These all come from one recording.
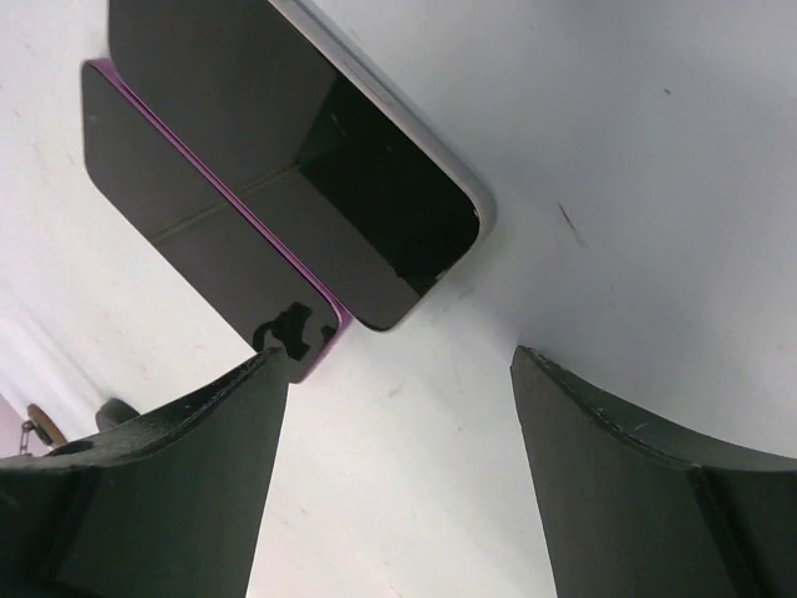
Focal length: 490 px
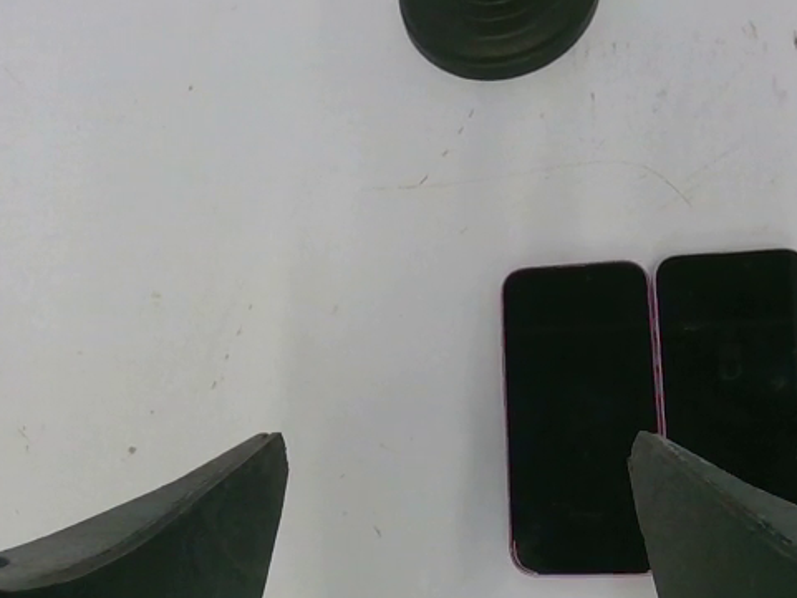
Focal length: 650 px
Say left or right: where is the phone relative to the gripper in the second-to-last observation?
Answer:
left
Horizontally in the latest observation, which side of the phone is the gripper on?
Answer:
left
